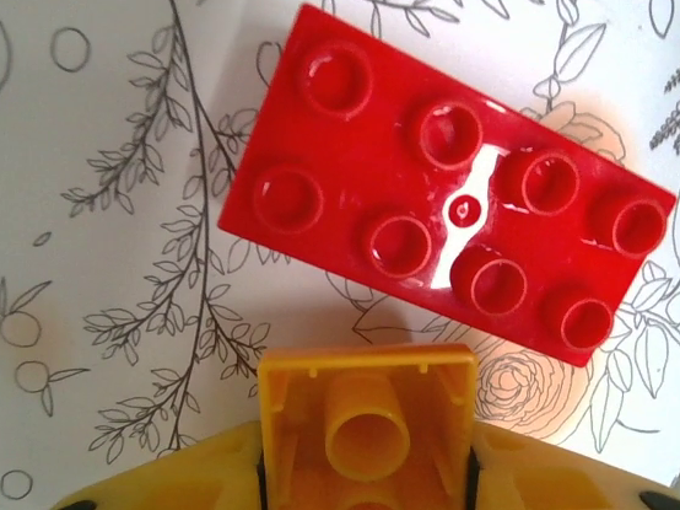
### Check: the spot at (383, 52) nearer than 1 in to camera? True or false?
False

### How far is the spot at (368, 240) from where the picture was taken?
6.6 cm

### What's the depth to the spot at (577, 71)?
8.5 cm

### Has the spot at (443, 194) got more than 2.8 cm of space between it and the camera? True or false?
True

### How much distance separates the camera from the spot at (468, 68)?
8.3 cm

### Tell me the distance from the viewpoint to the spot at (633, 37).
8.5 cm

